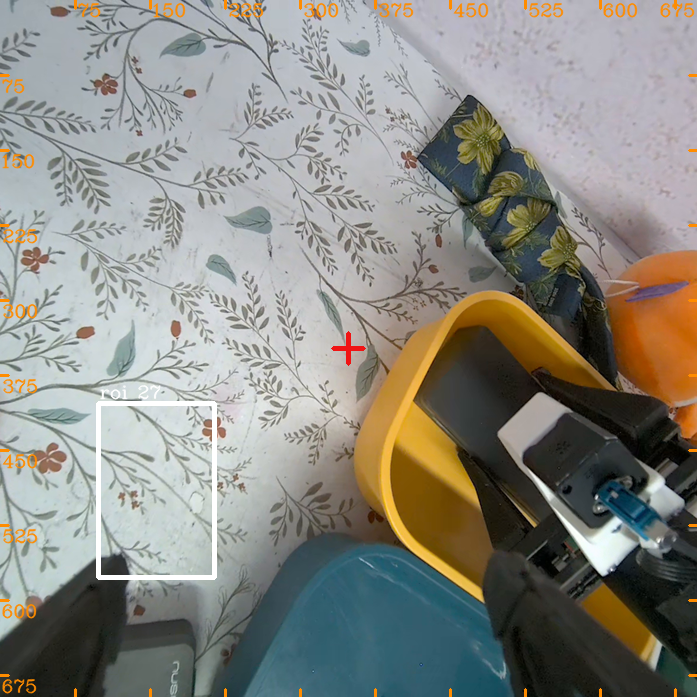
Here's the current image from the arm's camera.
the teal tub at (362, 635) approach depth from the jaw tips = 9.1cm
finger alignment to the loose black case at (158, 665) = Left by 8.1cm and down by 13.7cm
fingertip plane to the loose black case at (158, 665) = 5.1cm
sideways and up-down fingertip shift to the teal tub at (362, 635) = Right by 2.9cm and down by 18.2cm
